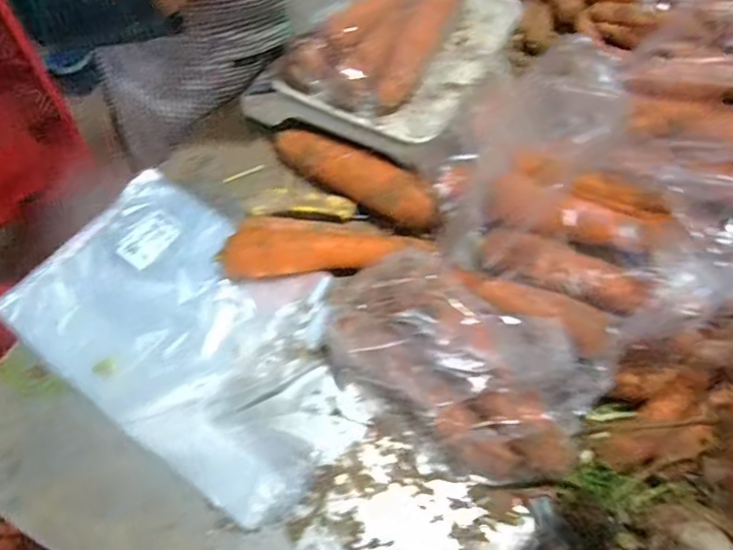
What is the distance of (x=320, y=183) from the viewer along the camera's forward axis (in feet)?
2.183

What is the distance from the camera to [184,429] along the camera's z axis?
518 mm

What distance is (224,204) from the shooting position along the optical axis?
0.670 metres

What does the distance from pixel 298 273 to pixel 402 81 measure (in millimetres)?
252

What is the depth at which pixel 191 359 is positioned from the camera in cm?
55.9

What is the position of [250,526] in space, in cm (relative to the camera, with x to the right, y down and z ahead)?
(-10.1, 21.4, 47.9)

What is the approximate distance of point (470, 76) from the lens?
637 millimetres

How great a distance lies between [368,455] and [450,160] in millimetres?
306

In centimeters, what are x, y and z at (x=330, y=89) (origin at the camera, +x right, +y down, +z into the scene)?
(-4.1, -20.3, 60.0)

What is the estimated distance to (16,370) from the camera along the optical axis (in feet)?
1.820

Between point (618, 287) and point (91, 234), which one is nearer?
point (618, 287)

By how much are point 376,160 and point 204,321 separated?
25.7 centimetres

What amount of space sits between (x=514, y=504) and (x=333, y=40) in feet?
1.586

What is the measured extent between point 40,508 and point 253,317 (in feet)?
0.842

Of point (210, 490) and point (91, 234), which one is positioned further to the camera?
point (91, 234)

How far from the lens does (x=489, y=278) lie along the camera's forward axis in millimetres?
558

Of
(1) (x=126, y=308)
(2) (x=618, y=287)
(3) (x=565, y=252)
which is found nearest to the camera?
(2) (x=618, y=287)

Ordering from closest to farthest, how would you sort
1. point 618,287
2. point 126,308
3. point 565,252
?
point 618,287, point 565,252, point 126,308

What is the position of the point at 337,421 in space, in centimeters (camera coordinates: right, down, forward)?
(-3.0, 13.8, 53.7)

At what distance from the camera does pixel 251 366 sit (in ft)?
1.808

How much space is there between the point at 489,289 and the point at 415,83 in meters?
0.258

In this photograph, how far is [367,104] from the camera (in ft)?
2.022

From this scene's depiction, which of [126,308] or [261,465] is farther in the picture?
[126,308]
